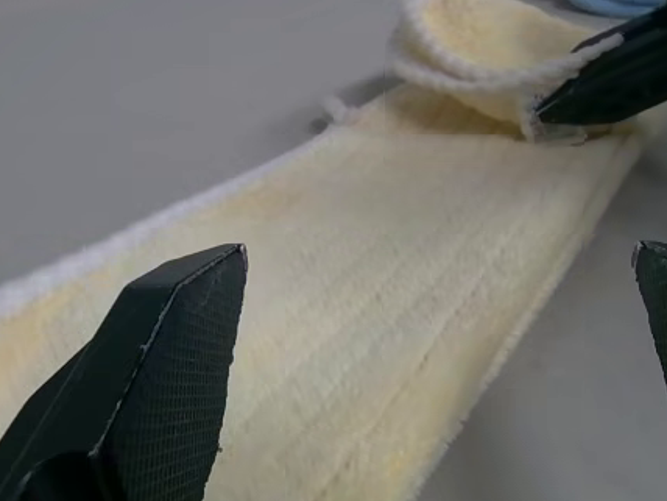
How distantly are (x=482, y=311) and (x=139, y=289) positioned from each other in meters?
0.110

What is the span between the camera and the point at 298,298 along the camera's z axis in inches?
6.97

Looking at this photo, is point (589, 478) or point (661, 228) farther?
point (661, 228)

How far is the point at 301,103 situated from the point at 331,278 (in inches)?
5.48

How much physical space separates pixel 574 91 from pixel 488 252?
0.079m

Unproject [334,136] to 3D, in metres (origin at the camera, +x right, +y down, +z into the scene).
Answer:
(0.001, -0.048, 0.260)

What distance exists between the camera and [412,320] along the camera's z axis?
16.4cm

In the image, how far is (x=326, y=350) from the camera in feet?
0.517

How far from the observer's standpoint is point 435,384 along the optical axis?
0.488 feet

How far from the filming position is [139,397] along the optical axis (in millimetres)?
67

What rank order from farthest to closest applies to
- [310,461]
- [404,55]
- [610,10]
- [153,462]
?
[610,10] > [404,55] > [310,461] > [153,462]

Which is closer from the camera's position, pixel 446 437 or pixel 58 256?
pixel 446 437

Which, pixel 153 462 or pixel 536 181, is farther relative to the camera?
pixel 536 181

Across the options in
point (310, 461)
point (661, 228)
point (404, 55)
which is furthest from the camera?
point (404, 55)

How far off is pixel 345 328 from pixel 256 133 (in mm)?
136

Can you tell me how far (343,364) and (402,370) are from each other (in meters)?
0.015

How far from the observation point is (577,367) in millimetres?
157

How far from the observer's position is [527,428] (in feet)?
0.472

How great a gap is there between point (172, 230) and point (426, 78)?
4.70 inches

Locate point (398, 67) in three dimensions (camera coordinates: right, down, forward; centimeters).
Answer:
(2.8, -7.9, 26.1)

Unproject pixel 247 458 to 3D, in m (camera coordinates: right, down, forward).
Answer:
(-0.018, 0.043, 0.132)

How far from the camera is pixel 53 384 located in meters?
0.069

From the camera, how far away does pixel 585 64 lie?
22.0cm
